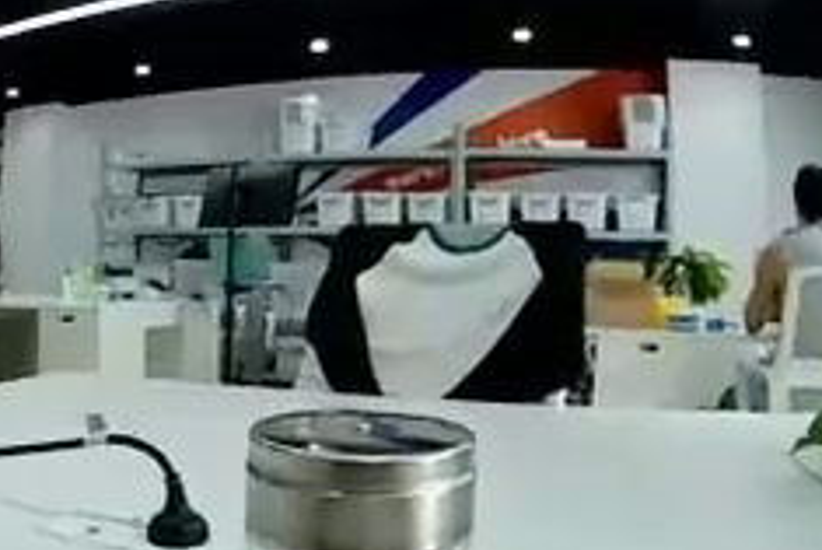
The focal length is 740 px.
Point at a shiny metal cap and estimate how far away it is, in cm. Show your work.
Location: (344, 481)
Endpoints: (251, 480), (474, 492)
Size in the image = sqrt((474 - 251)**2 + (492 - 480)**2) = 223 px
Actual size ~ 4.9 cm
Distance = focal length * actual size / size in the image = 740 * 4.9 / 223 = 16.3 cm
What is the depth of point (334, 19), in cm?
502.7
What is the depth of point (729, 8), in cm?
421.9
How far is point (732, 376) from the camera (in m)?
2.338
